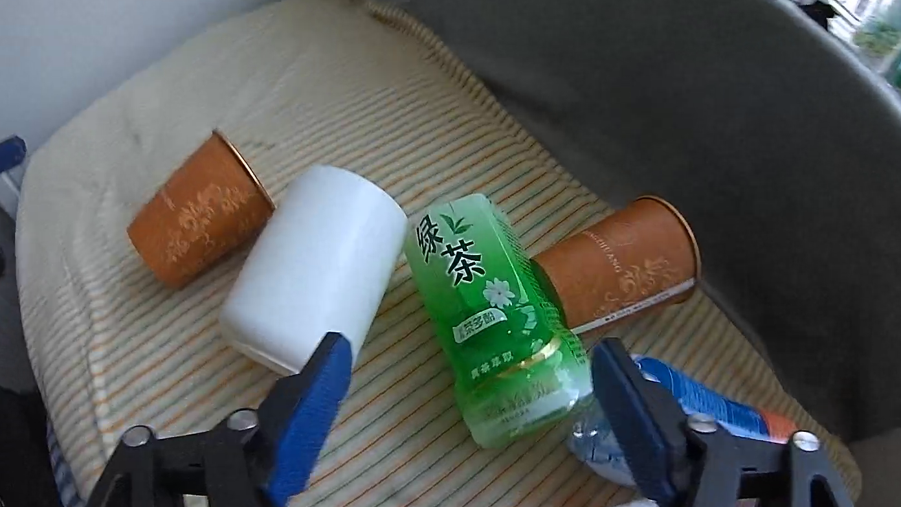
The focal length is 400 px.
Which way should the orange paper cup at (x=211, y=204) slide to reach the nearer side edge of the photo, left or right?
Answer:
left
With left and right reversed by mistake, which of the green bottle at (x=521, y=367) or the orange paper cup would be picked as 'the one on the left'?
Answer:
the green bottle
